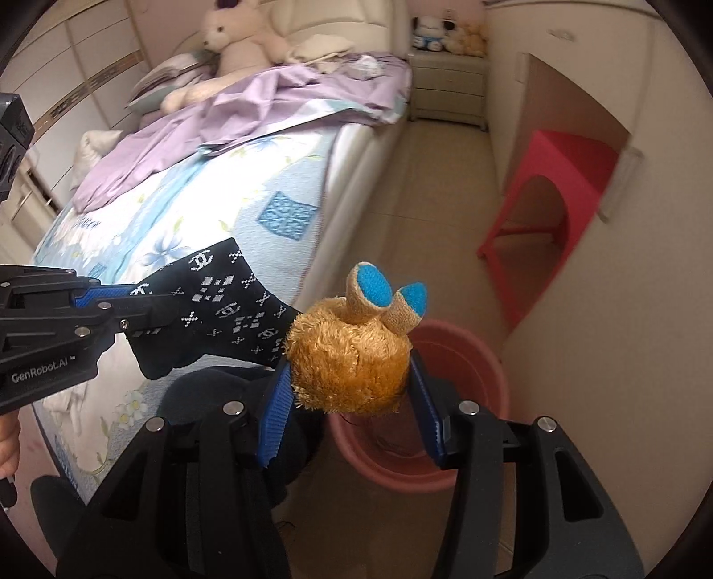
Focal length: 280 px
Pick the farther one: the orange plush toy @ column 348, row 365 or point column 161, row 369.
Point column 161, row 369
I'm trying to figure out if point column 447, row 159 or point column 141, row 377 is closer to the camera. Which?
Point column 141, row 377
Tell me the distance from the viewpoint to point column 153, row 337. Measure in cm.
Roughly 12.4 centimeters
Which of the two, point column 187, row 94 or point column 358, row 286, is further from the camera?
Point column 187, row 94
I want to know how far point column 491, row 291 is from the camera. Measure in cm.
Roughly 73.5 centimeters
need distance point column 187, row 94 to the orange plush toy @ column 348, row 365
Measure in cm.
Roughly 143.2 centimeters
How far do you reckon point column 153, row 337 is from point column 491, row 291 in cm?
Roughly 80.7 centimeters
